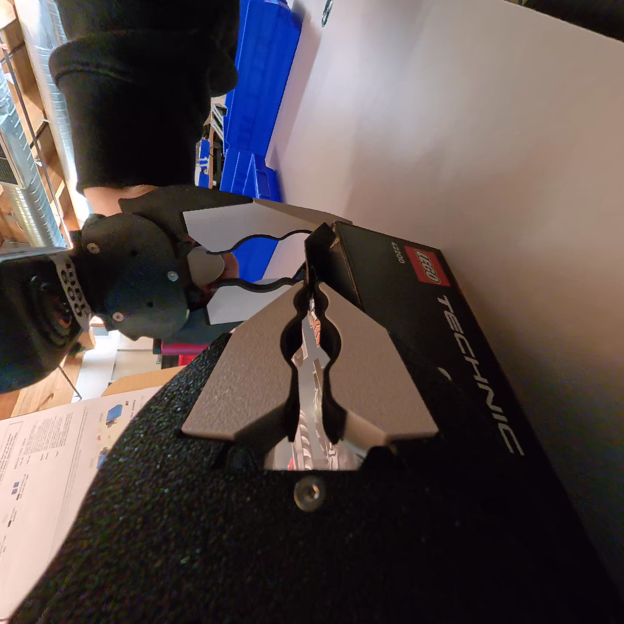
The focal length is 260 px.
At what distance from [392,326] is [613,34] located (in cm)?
16.6

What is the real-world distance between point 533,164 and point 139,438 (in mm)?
210

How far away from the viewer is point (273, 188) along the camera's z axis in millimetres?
541

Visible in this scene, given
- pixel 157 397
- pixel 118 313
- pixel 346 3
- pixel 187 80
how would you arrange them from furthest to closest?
pixel 346 3
pixel 187 80
pixel 118 313
pixel 157 397

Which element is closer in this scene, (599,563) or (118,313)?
(599,563)

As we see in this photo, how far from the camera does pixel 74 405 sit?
0.492 meters

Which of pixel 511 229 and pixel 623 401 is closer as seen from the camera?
pixel 623 401

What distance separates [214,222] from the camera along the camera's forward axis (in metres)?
0.153

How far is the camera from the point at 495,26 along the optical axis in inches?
6.53

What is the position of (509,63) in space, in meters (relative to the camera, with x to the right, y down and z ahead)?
(0.117, -0.148, 0.157)

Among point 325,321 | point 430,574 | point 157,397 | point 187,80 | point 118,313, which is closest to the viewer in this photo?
point 430,574

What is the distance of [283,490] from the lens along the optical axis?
0.050 metres

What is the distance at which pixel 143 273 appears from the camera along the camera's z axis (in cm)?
15.3

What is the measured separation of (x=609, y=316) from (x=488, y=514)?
0.120 metres

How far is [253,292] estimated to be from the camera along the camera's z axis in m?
0.169

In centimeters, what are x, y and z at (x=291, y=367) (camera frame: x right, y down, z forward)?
(-0.6, 1.7, 8.2)

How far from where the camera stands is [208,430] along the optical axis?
6.5 centimetres

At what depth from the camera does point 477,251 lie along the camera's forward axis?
6.54 inches

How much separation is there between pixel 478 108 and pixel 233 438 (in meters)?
0.234

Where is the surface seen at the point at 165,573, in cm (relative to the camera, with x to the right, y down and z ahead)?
(-2.3, 4.0, 4.1)

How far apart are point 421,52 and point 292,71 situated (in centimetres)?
43.0

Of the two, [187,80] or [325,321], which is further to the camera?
[187,80]

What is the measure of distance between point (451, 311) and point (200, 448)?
14.3 cm
